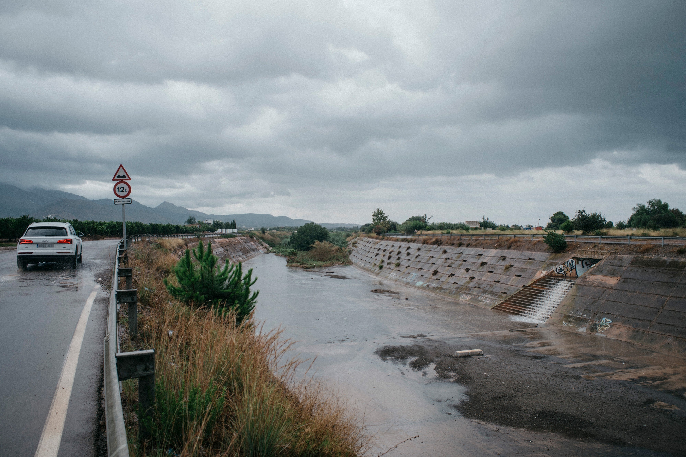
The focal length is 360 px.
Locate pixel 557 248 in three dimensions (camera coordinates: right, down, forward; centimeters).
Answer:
(1378, 128, 2277)

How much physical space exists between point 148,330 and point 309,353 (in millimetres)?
7790

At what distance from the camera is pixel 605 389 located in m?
10.1

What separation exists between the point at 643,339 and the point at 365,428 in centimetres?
1366

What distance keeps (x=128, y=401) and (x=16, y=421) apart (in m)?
1.05

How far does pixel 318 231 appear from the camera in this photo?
6900 centimetres

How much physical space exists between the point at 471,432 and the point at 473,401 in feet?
5.15

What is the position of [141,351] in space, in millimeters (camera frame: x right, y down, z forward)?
(-1878, 1145, 3305)

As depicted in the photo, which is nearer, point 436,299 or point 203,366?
point 203,366

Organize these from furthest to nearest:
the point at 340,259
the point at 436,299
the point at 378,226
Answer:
the point at 378,226
the point at 340,259
the point at 436,299

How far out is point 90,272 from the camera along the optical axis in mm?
13242

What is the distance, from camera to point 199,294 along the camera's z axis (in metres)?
9.49

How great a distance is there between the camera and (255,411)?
4.25 meters

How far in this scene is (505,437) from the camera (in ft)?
24.9

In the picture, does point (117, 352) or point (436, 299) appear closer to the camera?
point (117, 352)

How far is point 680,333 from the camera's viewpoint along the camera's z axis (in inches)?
540

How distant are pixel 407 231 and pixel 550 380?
50.8 m

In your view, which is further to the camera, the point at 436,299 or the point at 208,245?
the point at 436,299

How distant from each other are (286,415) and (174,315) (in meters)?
3.72

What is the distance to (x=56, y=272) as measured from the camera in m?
13.2

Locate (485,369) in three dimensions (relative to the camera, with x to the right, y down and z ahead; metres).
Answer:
(4.70, 4.63, 11.71)

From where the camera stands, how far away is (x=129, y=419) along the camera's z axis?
382cm

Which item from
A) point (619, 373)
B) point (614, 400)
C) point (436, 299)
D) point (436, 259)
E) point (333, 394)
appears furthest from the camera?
point (436, 259)
